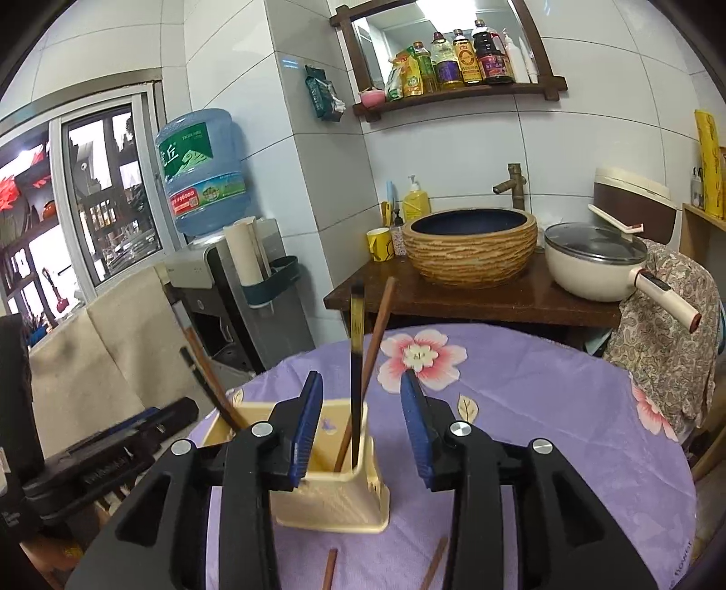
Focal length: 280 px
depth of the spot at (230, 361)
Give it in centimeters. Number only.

89.9

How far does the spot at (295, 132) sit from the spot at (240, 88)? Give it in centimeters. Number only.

29.6

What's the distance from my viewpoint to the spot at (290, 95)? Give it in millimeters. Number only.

611

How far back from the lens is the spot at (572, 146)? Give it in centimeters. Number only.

60.9

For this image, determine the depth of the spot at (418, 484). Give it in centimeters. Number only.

26.9

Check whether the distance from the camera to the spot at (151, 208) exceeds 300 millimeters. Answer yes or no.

yes

